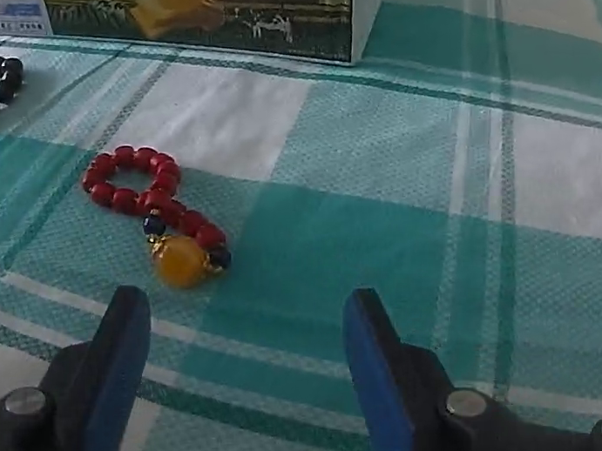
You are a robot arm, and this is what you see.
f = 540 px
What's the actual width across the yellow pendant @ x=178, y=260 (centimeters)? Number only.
1.8
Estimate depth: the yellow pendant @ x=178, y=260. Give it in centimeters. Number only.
17.5
